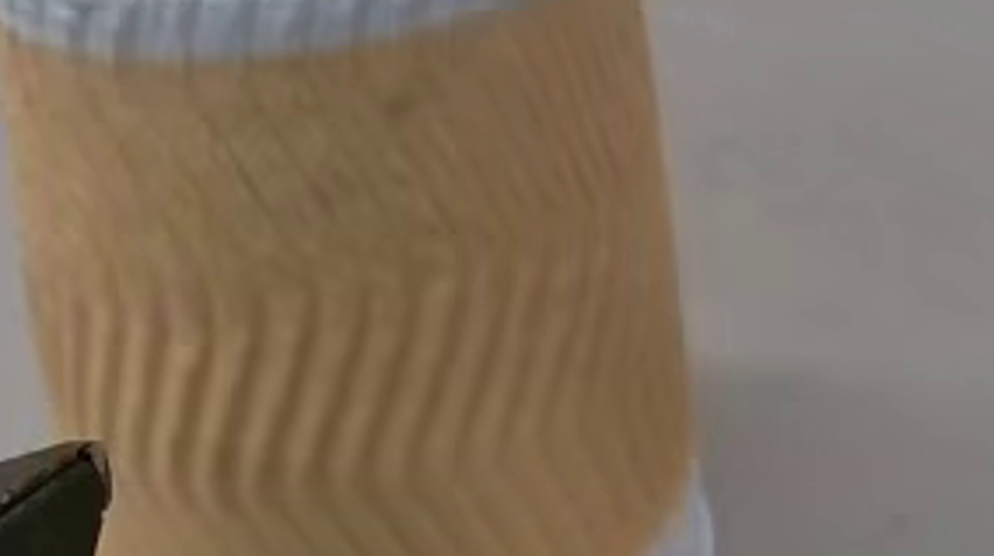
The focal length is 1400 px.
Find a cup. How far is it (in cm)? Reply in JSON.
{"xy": [344, 281], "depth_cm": 12.9}
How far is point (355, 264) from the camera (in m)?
0.13
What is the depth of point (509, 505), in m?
0.14
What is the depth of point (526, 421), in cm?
14.1
